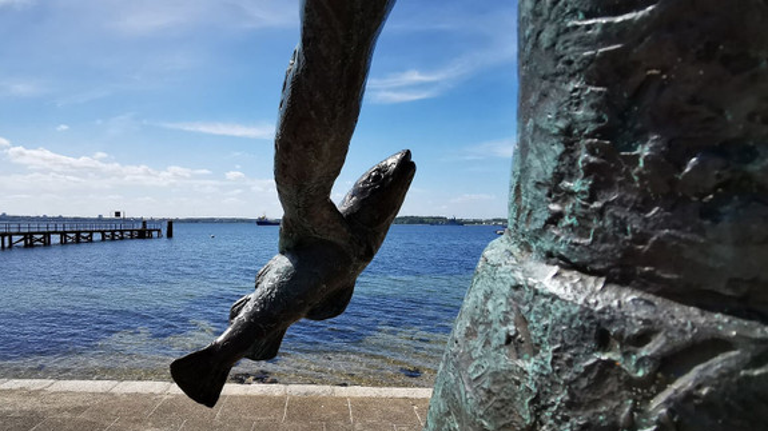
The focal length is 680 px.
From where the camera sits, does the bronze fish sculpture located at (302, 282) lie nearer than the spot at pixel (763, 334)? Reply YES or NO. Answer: NO.
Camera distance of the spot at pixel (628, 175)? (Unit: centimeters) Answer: ~47.2 cm.
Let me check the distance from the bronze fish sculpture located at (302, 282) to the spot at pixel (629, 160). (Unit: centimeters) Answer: ~40.8 cm.
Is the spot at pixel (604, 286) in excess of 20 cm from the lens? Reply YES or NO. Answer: YES.
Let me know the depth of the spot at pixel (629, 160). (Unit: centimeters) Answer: ~47.1 cm.
